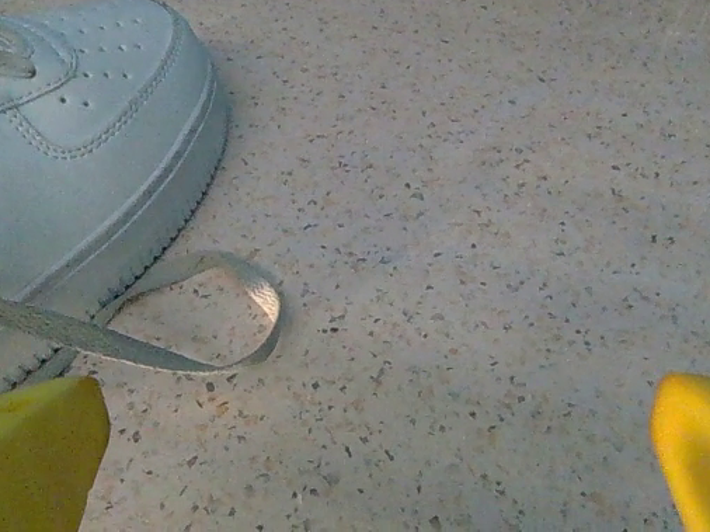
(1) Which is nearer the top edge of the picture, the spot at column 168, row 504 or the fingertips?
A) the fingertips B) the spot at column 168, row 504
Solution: A
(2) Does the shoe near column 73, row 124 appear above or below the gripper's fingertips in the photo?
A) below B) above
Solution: B
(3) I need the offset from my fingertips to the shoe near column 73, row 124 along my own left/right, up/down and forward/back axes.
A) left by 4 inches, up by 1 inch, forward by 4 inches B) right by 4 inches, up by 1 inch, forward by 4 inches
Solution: A
